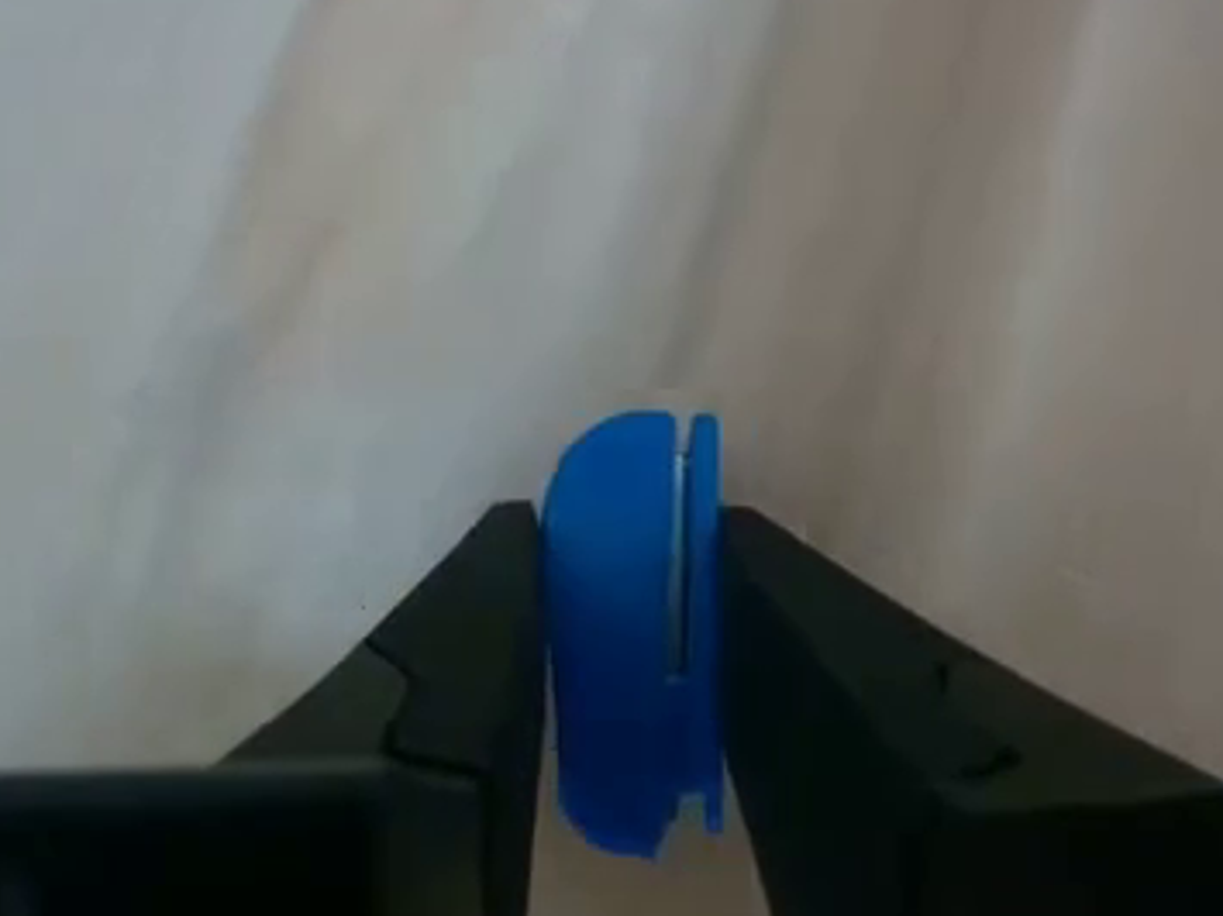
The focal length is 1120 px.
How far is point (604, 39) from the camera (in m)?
0.129
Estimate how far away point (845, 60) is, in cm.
12.7
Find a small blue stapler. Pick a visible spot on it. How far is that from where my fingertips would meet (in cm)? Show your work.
Where the fingertips would meet: at (640, 554), depth ≈ 11.0 cm
Small blue stapler: at (628, 631), depth ≈ 9.7 cm
Forward = object depth − fingertip depth = 9.7 − 11.0 = -1.3 cm
Right of the fingertips ≈ -0.2 cm
Down from the fingertips ≈ 0.5 cm
Straight-line distance = √(forward² + right² + down²) = √((-1.3)² + (-0.2)² + 0.5²) = 1.4 cm
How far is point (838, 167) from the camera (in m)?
0.125
